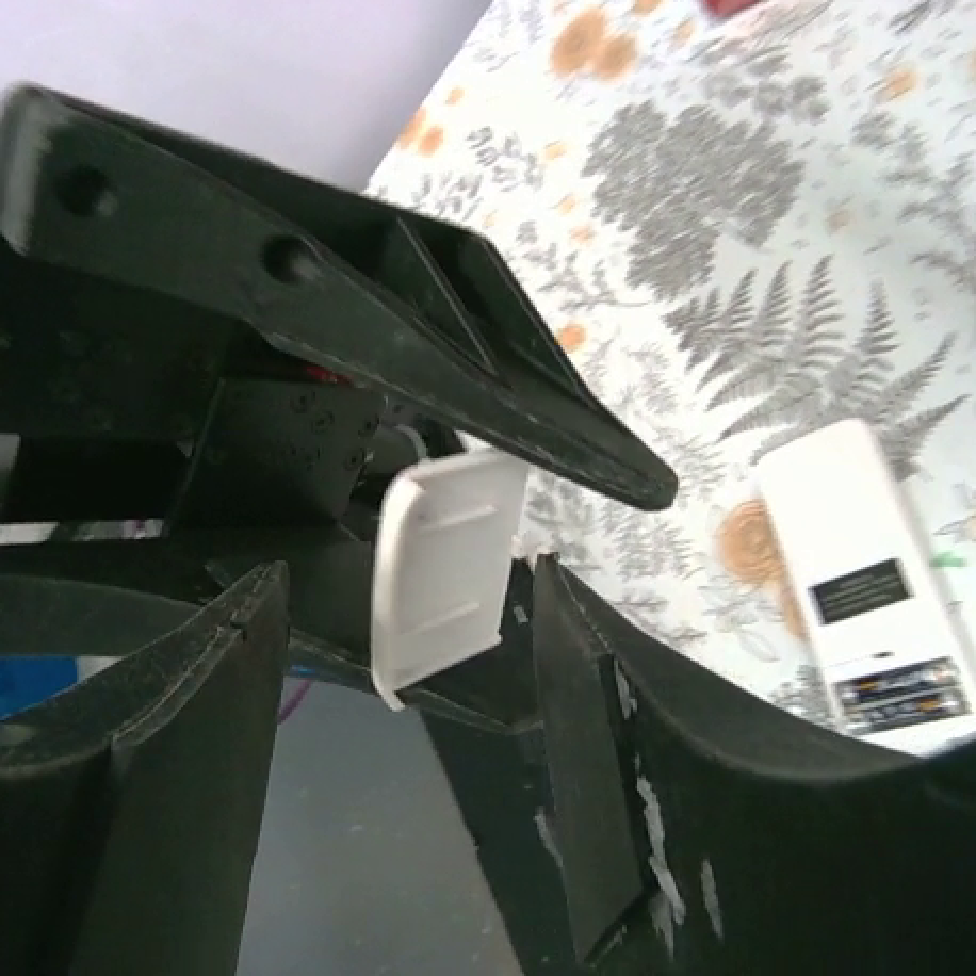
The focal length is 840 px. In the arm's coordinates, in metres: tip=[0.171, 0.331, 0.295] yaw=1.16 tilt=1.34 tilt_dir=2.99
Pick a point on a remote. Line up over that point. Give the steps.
Remote: pixel (898, 668)
Going straight down, the gripper lands at: (411, 581)
Error right in the picture ≈ -0.008 m, after correcting for the viewing angle (in raw pixels, the point is right of the landing spot)
Error up in the picture ≈ 0.009 m, after correcting for the viewing angle (in raw pixels, the point is below the landing spot)
Picture right, in the arm's axes = (cos(yaw), sin(yaw)) = (cos(1.16), sin(1.16)) = (0.399, 0.917)
Picture up, in the arm's axes = (-sin(yaw), cos(yaw)) = (-0.917, 0.399)
Move = error right * picture right + error up * picture up = -0.008 * (0.399, 0.917) + 0.009 * (-0.917, 0.399) = (-0.011, -0.004) m
Target = tip + move = (0.171, 0.331) + (-0.011, -0.004) = (0.160, 0.327) m
Length of the move = sqrt((-0.011)^2 + (-0.004)^2) = 0.012 m
Lined up before moving (within 0.02 m)? 0.012 < 0.02, so yes
